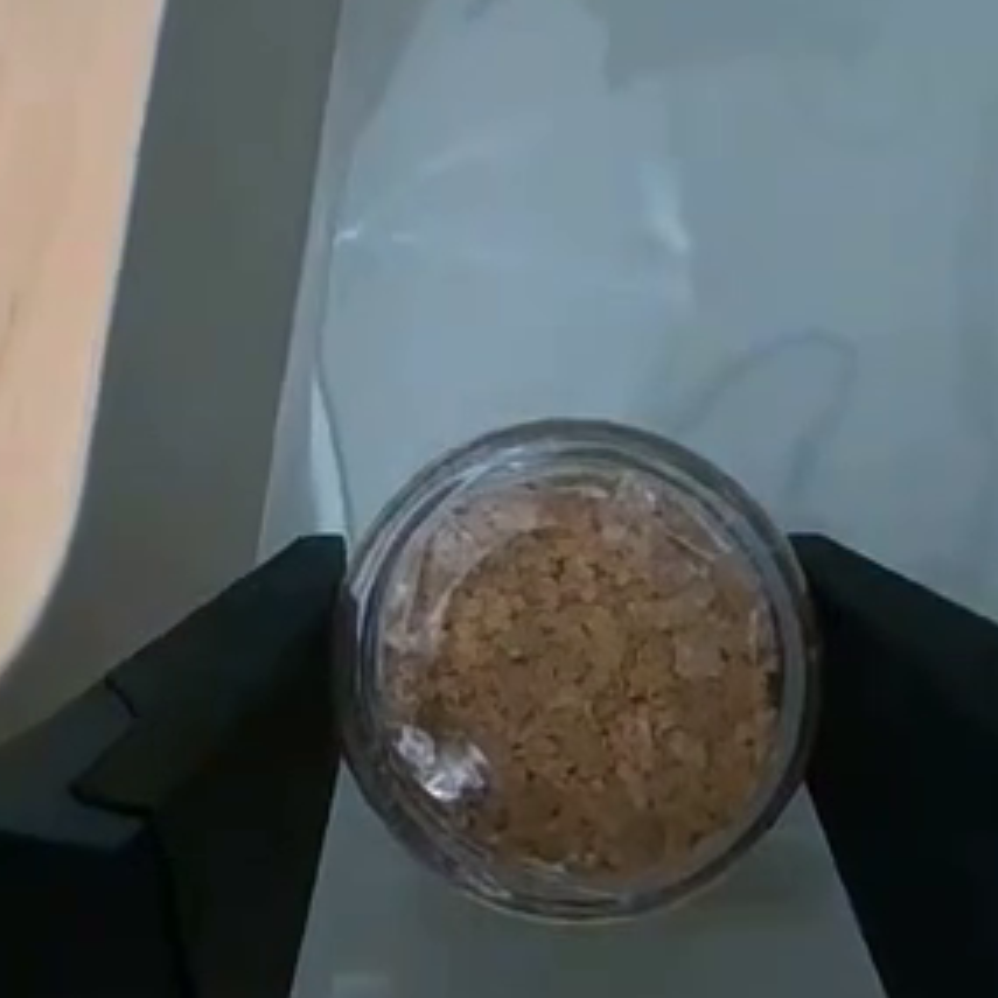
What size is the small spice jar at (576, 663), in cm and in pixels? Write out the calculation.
True size ~ 3.6 cm
Opposite edges: (576, 421), (576, 919)
Size in the image = 919 - 421 = 498 px
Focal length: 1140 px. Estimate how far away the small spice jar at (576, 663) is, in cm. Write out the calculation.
Distance from the camera = focal length * true size / size in the image = 1140 * 3.6 / 498 = 8.2 cm
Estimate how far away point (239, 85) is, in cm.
15.0
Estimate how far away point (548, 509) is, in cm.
8.6
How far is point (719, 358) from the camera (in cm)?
17.0
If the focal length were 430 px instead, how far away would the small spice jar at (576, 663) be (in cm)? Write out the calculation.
Distance from the camera = focal length * true size / size in the image = 430 * 3.6 / 498 = 3.1 cm
